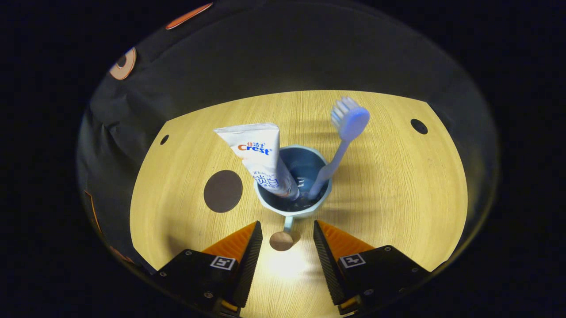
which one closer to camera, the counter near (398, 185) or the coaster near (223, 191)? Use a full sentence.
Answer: Looking at the counter near (398, 185) and the coaster near (223, 191), the camera sits closer to the counter.
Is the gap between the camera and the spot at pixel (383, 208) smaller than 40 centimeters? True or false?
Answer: true
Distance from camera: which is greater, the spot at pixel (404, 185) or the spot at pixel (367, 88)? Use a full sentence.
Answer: Comparing the spot at pixel (404, 185) with the spot at pixel (367, 88), the object at greater depth is the spot at pixel (367, 88).
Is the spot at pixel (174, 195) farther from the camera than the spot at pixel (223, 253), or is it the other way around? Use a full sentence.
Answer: Comparing how far the spot at pixel (174, 195) and the spot at pixel (223, 253) are from the camera, the farther is the spot at pixel (174, 195).
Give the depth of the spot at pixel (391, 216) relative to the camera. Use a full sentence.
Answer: The depth of the spot at pixel (391, 216) is 18.1 centimeters.
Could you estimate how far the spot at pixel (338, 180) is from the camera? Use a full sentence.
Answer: The depth of the spot at pixel (338, 180) is 23.5 centimeters.
